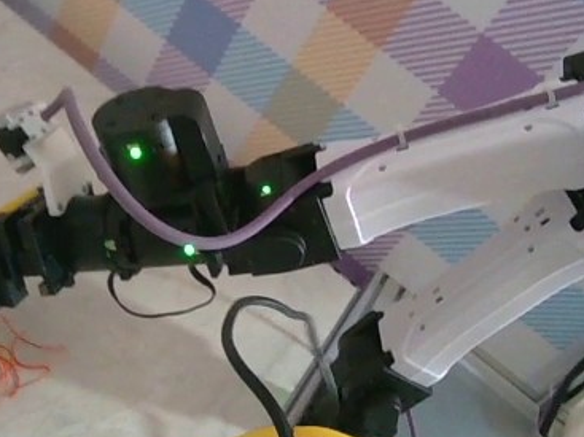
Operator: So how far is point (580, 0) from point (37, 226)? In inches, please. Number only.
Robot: 23.6
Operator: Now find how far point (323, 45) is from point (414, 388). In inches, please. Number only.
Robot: 18.4
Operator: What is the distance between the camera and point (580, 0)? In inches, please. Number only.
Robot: 26.7
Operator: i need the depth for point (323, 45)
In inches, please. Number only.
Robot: 31.8
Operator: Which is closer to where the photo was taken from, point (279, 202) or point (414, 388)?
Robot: point (279, 202)
